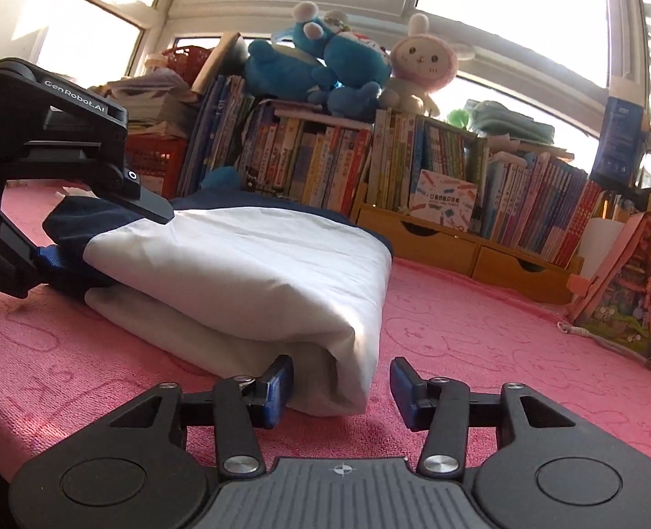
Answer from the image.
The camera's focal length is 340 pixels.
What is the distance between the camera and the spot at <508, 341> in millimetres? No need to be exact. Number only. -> 324
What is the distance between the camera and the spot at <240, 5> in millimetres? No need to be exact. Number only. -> 731
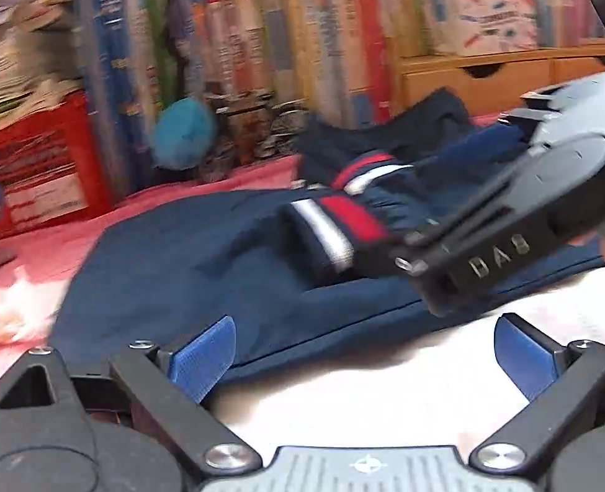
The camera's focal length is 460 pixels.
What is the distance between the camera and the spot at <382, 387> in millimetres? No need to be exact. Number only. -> 201
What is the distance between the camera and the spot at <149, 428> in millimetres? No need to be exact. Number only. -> 78
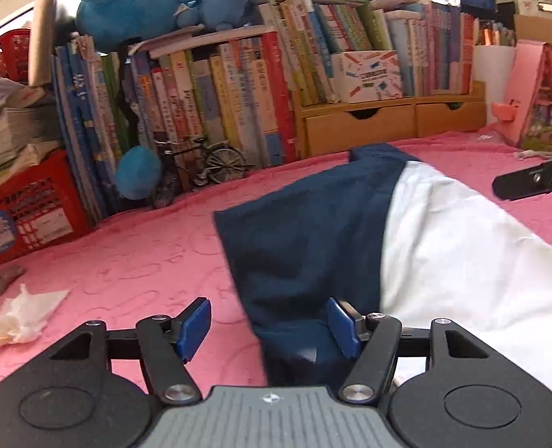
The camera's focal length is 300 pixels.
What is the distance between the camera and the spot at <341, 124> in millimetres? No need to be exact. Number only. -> 489
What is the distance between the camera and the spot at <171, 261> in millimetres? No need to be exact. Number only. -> 296
